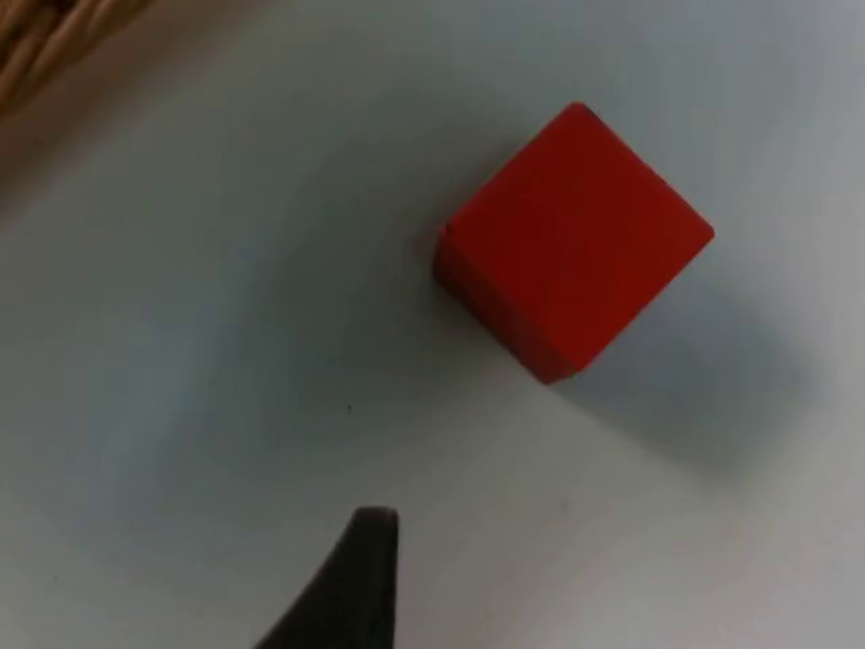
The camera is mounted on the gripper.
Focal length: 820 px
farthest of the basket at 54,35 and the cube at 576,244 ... The basket.
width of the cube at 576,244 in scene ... 6 centimetres.
